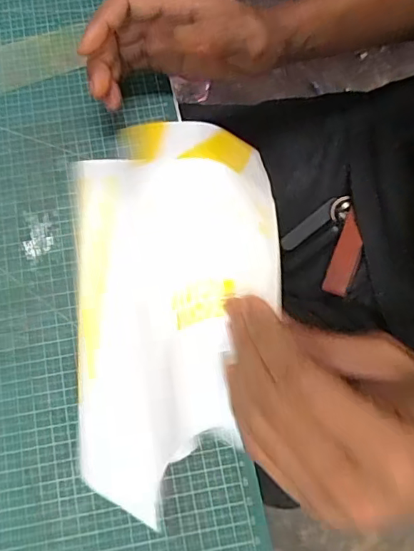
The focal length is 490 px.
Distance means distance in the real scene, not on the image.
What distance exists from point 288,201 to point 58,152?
0.755 feet

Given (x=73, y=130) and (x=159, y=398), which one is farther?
(x=73, y=130)

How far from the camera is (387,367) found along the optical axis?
24.8cm

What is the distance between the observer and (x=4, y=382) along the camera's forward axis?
0.32m

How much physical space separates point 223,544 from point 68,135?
0.921 feet

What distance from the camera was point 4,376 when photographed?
322 mm

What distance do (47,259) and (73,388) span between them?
8.5 centimetres

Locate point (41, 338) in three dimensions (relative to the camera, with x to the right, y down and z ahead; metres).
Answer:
(-0.111, 0.039, 0.328)

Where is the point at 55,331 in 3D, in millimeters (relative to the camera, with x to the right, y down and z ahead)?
(-103, 35, 330)

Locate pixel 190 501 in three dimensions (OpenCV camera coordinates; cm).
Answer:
(-1.3, 12.9, 32.9)

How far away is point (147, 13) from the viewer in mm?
277

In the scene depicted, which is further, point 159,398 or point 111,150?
point 111,150

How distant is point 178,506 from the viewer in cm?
32.8

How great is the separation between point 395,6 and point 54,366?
35.4 cm

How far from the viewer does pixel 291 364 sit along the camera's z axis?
23.0 centimetres

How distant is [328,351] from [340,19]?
23.7cm

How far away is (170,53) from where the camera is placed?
319 mm

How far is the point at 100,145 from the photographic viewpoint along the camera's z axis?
35.0 cm

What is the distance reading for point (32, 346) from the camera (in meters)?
0.33

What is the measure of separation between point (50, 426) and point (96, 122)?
0.21 metres
